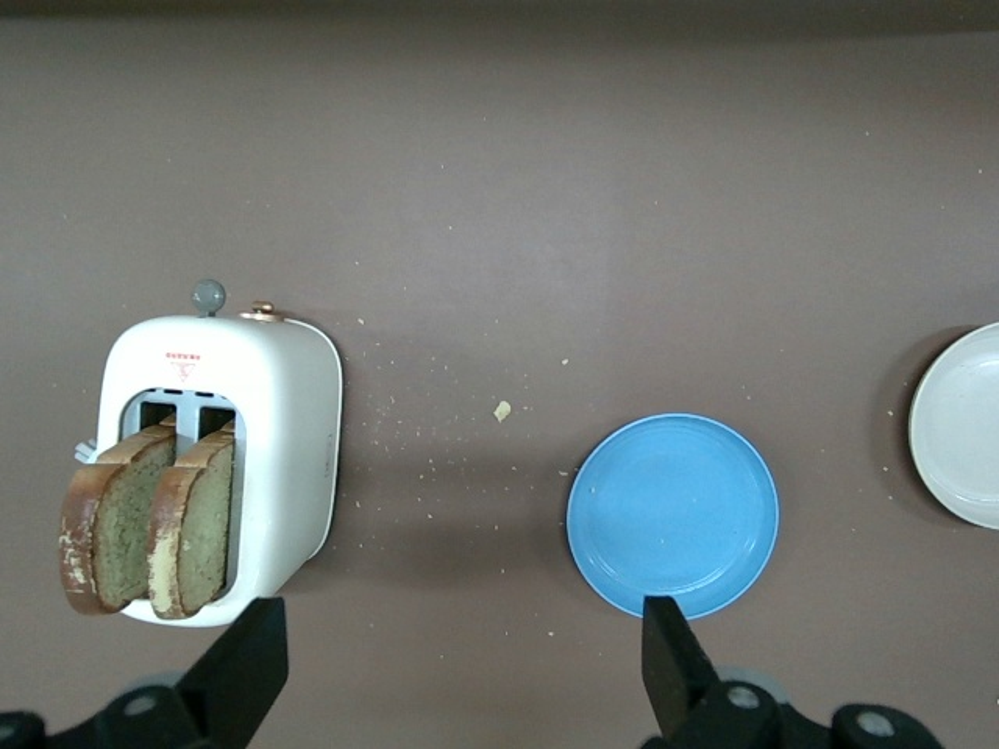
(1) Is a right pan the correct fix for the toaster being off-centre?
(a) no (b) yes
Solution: (a)
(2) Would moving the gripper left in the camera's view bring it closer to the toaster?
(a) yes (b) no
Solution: (a)
